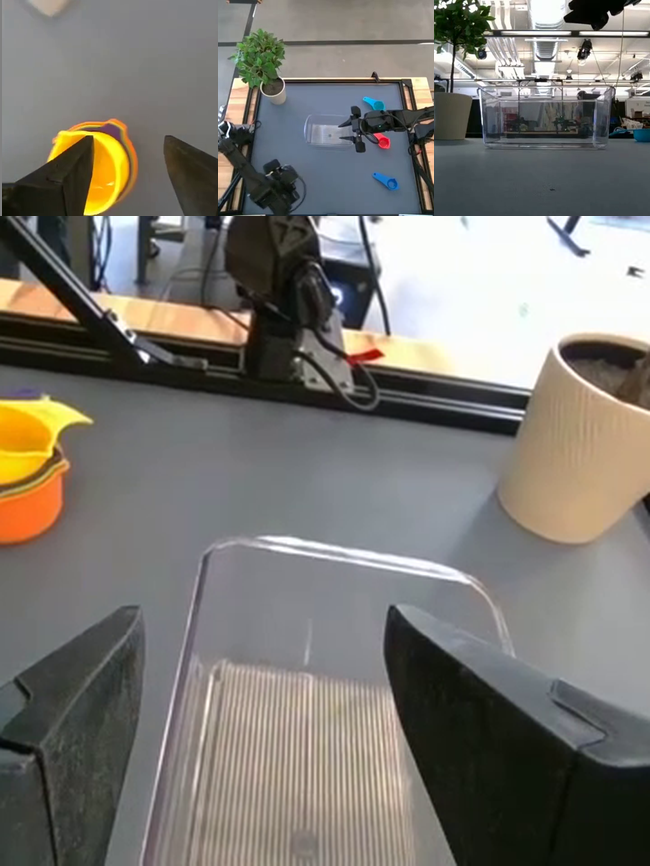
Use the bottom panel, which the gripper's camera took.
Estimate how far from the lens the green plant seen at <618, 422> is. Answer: From the viewpoint of this photo, the green plant seen at <618, 422> is 45.6 centimetres away.
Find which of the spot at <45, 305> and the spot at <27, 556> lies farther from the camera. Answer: Depth comparison of the spot at <45, 305> and the spot at <27, 556>: the farther is the spot at <45, 305>.
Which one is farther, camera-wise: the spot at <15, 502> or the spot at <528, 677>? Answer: Out of the spot at <15, 502> and the spot at <528, 677>, the one further from the camera is the spot at <15, 502>.
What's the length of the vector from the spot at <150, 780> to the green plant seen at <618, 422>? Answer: The distance of the spot at <150, 780> from the green plant seen at <618, 422> is about 39.6 centimetres.
